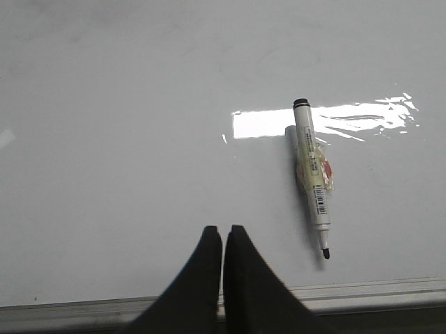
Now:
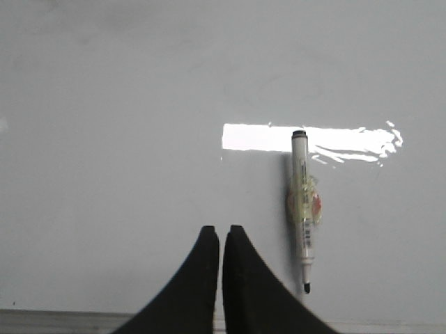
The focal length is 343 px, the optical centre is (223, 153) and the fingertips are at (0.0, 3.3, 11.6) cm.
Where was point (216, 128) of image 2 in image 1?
[218, 111]
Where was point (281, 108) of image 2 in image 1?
[281, 82]
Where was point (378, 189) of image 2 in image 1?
[391, 151]
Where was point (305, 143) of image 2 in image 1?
[308, 111]
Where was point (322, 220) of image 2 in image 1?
[334, 186]
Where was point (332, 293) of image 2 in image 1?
[353, 256]
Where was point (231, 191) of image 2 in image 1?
[239, 170]
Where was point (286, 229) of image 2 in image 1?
[298, 199]
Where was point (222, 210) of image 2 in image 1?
[232, 190]
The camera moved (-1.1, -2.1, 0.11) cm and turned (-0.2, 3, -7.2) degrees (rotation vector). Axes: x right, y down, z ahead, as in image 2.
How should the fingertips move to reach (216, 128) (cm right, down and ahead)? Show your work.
Match in image 1: (218, 111)
Lens distortion: small
Corrected for the turn = (218, 111) rotated by (0.2, -3, 7.2) degrees = (205, 108)
Parallax in y = 108 - 128 = -20 px
Pixels from centre = 108 - 153 = -45 px
Depth = (focal length * move down - pixels from centre * move ahead) / parallax = (343 * (-2.1) - (-45) * 0.11) / (-20) = (-720.3 - (-4.95)) / (-20) = -715.35 / (-20) = 35.8 cm
Right of the camera = (x - centre x) * depth / focal length = (216 - 223) * 35.8 / 343 = -0.7 cm
Down from the camera = (y - centre y) * depth / focal length = (128 - 153) * 35.8 / 343 = -2.6 cm
From the fingertips = (right, down, depth) - fingertips = (-0.7, -2.6, 35.8) - (0.0, 3.3, 11.6) = (-0.7, -5.9, 24.2) cm
Would the fingertips close on that exact spot? no
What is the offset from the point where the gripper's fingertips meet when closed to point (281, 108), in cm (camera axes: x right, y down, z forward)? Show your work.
Match in image 1: (281, 82)
Lens distortion: small
Corrected for the turn = (281, 82) rotated by (0.2, -3, 7.2) degrees = (271, 88)
Parallax in y = 88 - 108 = -20 px
Pixels from centre = 88 - 153 = -65 px
Depth = (focal length * move down - pixels from centre * move ahead) / parallax = (343 * (-2.1) - (-65) * 0.11) / (-20) = (-720.3 - (-7.15)) / (-20) = -713.15 / (-20) = 35.7 cm
Right of the camera = (x - centre x) * depth / focal length = (281 - 223) * 35.7 / 343 = 6.0 cm
Down from the camera = (y - centre y) * depth / focal length = (108 - 153) * 35.7 / 343 = -4.7 cm
From the fingertips = (right, down, depth) - fingertips = (6.0, -4.7, 35.7) - (0.0, 3.3, 11.6) = (6.0, -8.0, 24.1) cm
Would the fingertips close on that exact spot? no
